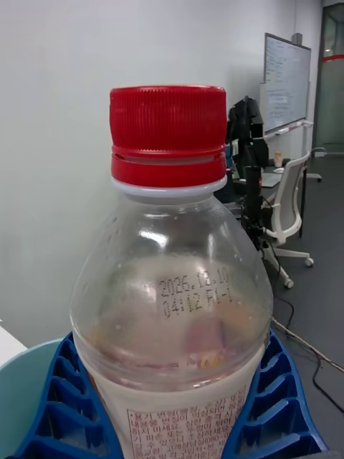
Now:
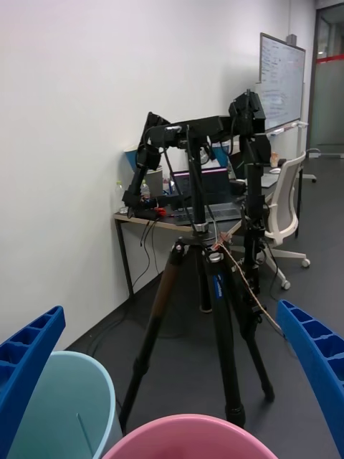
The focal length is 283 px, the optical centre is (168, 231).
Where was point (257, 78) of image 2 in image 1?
[262, 78]
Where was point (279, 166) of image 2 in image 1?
[283, 165]
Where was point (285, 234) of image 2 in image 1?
[288, 234]
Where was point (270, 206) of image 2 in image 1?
[273, 206]
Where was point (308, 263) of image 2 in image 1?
[311, 262]
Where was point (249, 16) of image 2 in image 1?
[254, 16]
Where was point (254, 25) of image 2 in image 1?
[258, 26]
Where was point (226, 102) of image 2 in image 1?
[231, 102]
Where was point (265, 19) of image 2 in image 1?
[270, 18]
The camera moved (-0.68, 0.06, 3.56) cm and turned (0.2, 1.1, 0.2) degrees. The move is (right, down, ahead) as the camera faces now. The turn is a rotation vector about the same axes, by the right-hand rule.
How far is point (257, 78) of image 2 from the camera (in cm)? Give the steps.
In image 1: (262, 78)
Lens distortion: small
Corrected for the turn = (262, 78) rotated by (-0.2, -1.1, -0.2) degrees = (255, 80)
Parallax in x = 255 - 257 = -2 px, too small to triangulate
Depth ≈ 333.3 cm
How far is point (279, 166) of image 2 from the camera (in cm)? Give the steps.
In image 1: (283, 165)
Lens distortion: small
Corrected for the turn = (283, 165) rotated by (-0.2, -1.1, -0.2) degrees = (276, 166)
Parallax in x = 276 - 279 = -3 px, too small to triangulate
Depth ≈ 251.3 cm
